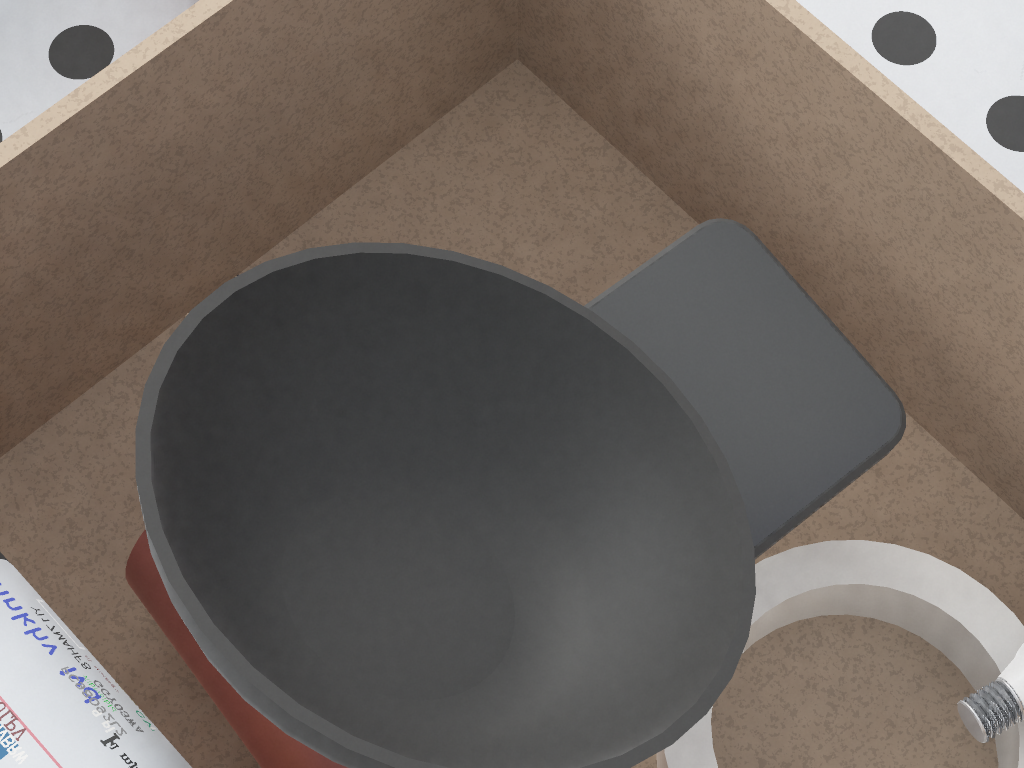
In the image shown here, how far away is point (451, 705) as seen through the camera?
0.438 metres

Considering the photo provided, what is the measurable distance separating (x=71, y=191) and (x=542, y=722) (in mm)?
174

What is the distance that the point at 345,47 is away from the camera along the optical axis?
54.5 cm

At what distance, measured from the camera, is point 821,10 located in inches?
25.02

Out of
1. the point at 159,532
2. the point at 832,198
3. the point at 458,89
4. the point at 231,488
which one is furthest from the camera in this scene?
the point at 458,89

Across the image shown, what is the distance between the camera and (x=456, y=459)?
0.476 m

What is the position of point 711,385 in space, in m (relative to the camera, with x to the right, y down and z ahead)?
(0.048, 0.000, 0.496)

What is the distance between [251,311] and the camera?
44.3 cm

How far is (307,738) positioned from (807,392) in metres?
0.170

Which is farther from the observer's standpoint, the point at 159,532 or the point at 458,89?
the point at 458,89

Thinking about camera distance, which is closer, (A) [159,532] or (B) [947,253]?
(A) [159,532]

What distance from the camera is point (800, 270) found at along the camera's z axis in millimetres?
569

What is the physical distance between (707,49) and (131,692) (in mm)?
223

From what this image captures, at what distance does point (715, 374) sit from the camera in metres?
0.497

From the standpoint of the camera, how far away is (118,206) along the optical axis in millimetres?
519

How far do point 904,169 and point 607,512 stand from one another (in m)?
0.110

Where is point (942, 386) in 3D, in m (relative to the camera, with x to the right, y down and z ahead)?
(0.114, 0.001, 0.548)
